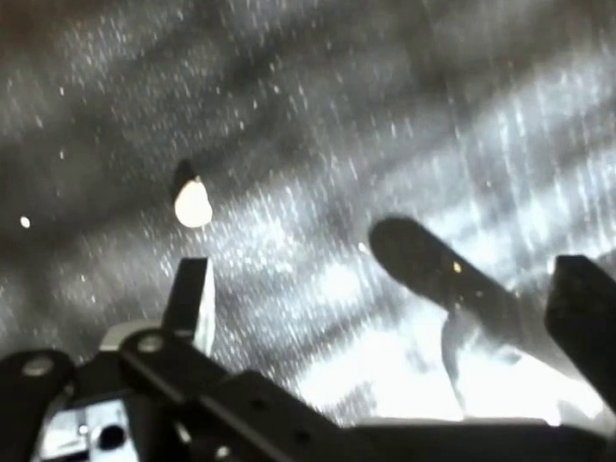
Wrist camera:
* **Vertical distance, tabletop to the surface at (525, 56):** 0.000 m
